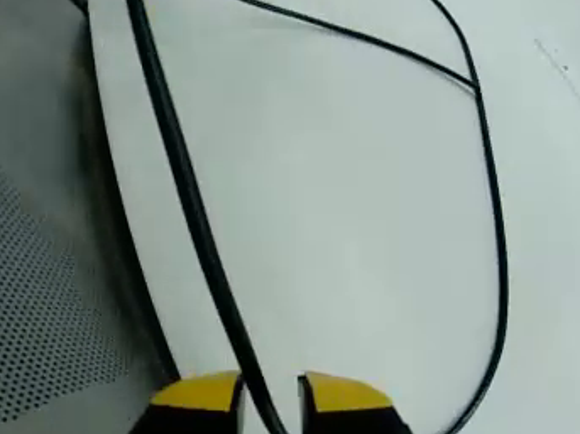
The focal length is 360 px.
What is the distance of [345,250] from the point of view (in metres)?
0.228

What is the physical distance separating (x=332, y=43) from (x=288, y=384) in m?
0.283

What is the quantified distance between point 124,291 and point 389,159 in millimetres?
210

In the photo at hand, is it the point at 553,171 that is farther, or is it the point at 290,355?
the point at 553,171

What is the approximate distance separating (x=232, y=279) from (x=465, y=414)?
186 mm

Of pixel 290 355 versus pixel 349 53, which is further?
pixel 349 53

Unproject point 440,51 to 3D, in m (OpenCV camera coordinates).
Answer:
(0.161, -0.175, 0.325)

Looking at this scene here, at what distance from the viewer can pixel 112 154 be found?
0.230 meters

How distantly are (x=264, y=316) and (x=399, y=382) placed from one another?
3.81 inches

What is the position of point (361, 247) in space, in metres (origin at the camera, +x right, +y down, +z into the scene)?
(0.047, 0.020, 0.231)

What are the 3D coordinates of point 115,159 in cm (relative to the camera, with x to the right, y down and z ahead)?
(-12.3, -4.1, 22.8)

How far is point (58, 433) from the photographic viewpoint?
112 mm

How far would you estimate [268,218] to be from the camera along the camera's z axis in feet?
0.750

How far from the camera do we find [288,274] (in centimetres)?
21.7

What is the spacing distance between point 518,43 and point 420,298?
1.317 feet

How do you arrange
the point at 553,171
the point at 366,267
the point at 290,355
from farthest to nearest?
the point at 553,171 → the point at 366,267 → the point at 290,355

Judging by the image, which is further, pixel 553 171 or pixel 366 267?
pixel 553 171

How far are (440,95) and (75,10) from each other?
1.237 ft

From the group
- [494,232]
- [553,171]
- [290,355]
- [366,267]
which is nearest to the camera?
[290,355]

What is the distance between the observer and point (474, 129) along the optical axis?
289mm

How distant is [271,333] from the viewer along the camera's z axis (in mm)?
203

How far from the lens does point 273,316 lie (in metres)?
0.207

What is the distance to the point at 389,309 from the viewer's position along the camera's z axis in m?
0.218
